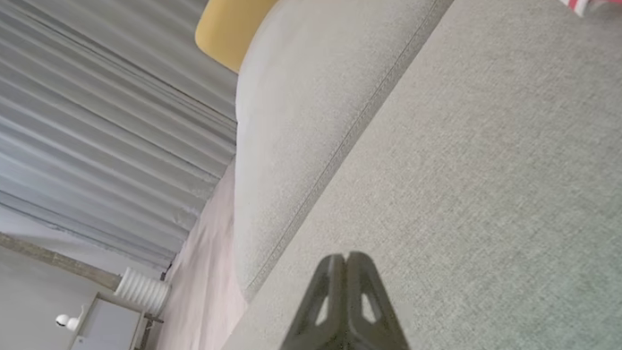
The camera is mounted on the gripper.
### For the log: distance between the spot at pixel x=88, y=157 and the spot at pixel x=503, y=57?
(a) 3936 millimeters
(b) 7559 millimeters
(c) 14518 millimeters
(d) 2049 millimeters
(a) 3936 millimeters

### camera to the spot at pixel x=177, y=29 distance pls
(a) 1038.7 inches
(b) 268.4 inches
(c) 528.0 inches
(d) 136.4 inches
(d) 136.4 inches

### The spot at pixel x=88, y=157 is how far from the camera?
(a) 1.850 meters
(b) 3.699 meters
(b) 3.699 meters

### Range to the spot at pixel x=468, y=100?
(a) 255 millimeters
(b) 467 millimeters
(a) 255 millimeters

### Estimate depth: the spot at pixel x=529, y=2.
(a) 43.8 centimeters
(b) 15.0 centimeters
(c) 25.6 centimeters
(c) 25.6 centimeters

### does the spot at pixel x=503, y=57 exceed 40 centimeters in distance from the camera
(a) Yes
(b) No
(b) No

